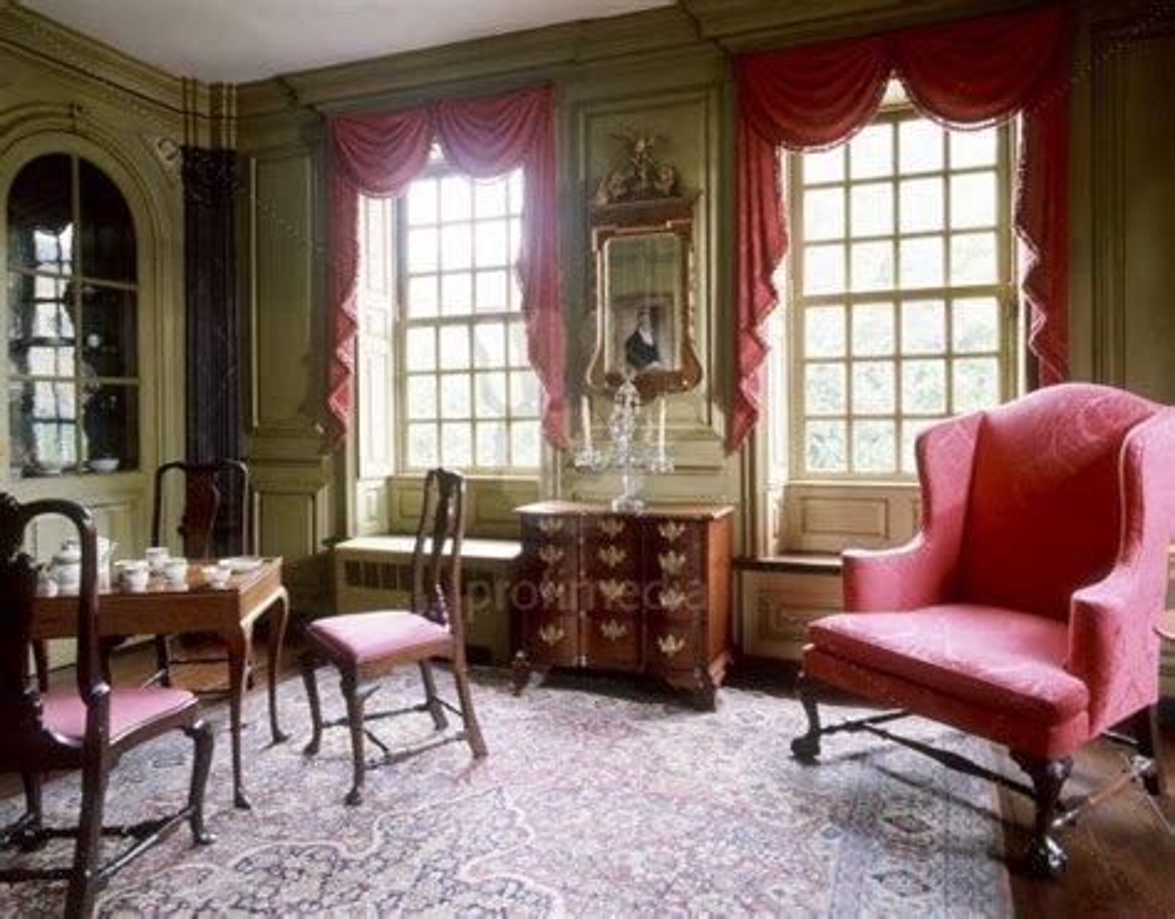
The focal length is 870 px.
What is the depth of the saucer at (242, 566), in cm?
286.1
